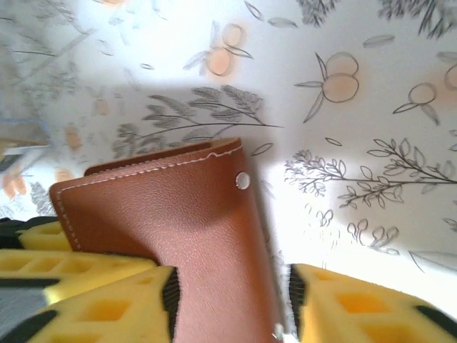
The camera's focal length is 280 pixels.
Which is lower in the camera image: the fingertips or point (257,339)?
In the camera image, point (257,339) appears lower than the fingertips.
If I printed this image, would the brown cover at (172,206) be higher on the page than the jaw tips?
Yes.
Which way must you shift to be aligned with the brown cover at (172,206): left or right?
Pretty sure it's left.
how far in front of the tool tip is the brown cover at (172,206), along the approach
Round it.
2 cm along the approach axis.
